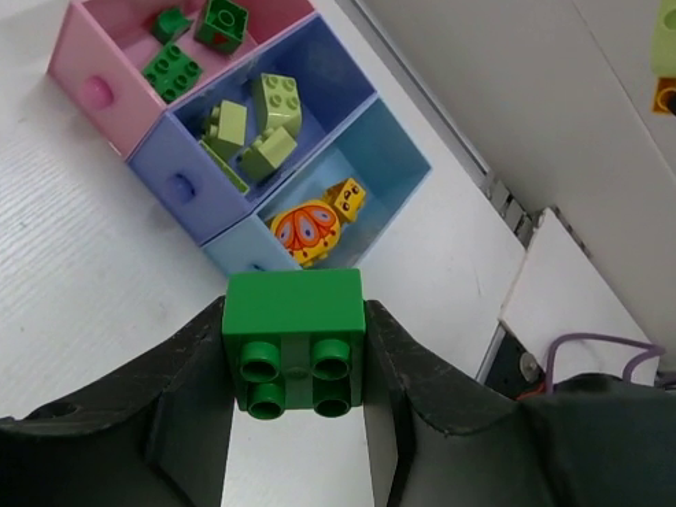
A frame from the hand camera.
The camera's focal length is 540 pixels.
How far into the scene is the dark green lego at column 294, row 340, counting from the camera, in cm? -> I'd estimate 12.0 centimetres.
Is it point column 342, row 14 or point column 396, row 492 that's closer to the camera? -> It looks like point column 396, row 492 is nearer.
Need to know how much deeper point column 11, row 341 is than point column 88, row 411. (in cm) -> Around 21.3 centimetres, I think.
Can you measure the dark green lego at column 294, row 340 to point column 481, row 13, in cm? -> Roughly 53.0 centimetres.
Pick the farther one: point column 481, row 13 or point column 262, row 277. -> Point column 481, row 13 lies farther out.
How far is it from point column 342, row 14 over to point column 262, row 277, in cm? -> They're about 46.6 centimetres apart.
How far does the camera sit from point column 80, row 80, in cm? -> Maybe 32.0 centimetres.
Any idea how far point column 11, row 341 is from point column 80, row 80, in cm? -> 16.0 centimetres or so.
